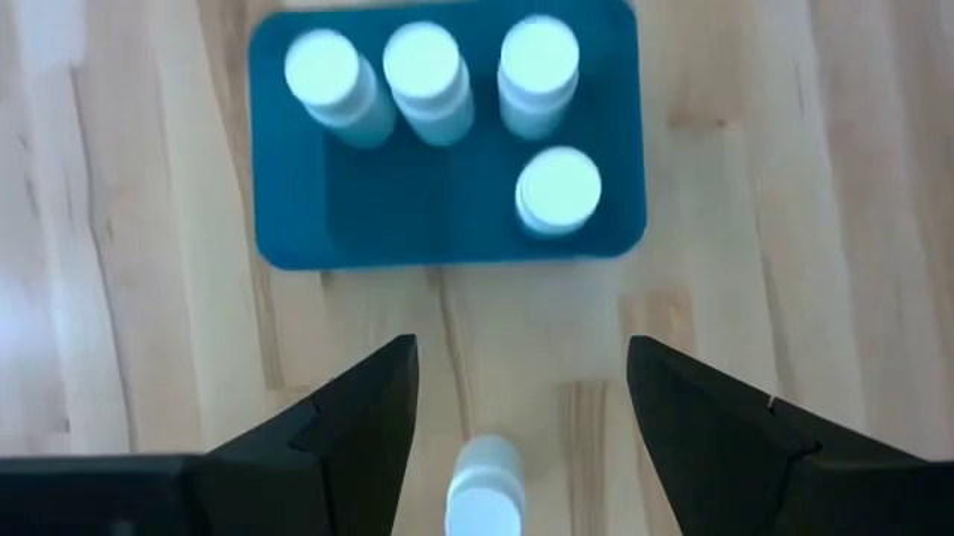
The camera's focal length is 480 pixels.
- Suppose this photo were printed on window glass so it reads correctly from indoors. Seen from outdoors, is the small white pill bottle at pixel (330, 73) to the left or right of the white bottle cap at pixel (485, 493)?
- right
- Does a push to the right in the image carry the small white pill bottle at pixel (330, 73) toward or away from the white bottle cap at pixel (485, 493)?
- toward
